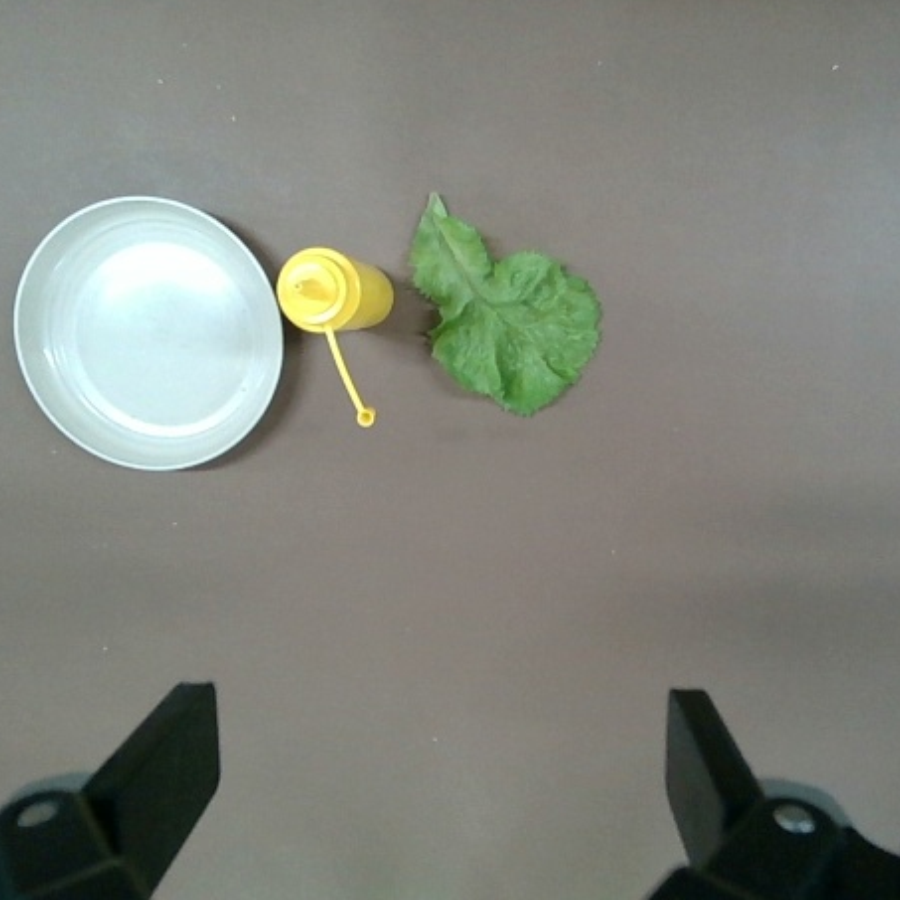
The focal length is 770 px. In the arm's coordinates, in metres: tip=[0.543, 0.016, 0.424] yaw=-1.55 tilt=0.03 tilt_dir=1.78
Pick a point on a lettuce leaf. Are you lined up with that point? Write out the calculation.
Lettuce leaf: at (505, 326)
Spot straight below the gripper: (498, 436)
Error right in the picture ≈ 0.007 m
Error up in the picture ≈ 0.082 m
Picture right, in the arm's axes = (cos(yaw), sin(yaw)) = (cos(-1.55), sin(-1.55)) = (0.021, -1.000)
Picture up, in the arm's axes = (-sin(yaw), cos(yaw)) = (1.000, 0.021)
Move = error right * picture right + error up * picture up = 0.007 * (0.021, -1.000) + 0.082 * (1.000, 0.021) = (0.082, -0.005) m
New position = tip + move = (0.543, 0.016) + (0.082, -0.005) = (0.625, 0.011) m
Length of the move = sqrt(0.082^2 + (-0.005)^2) = 0.082 m
Lined up (within 0.02 m)? 0.082 >= 0.02, so no
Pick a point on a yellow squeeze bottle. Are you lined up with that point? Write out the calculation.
Yellow squeeze bottle: at (330, 291)
Spot straight below the gripper: (498, 436)
Error right in the picture ≈ -0.088 m
Error up in the picture ≈ 0.103 m
Picture right, in the arm's axes = (cos(yaw), sin(yaw)) = (cos(-1.55), sin(-1.55)) = (0.021, -1.000)
Picture up, in the arm's axes = (-sin(yaw), cos(yaw)) = (1.000, 0.021)
Move = error right * picture right + error up * picture up = -0.088 * (0.021, -1.000) + 0.103 * (1.000, 0.021) = (0.101, 0.090) m
New position = tip + move = (0.543, 0.016) + (0.101, 0.090) = (0.644, 0.106) m
Length of the move = sqrt(0.101^2 + 0.090^2) = 0.135 m
Lined up (within 0.02 m)? 0.135 >= 0.02, so no
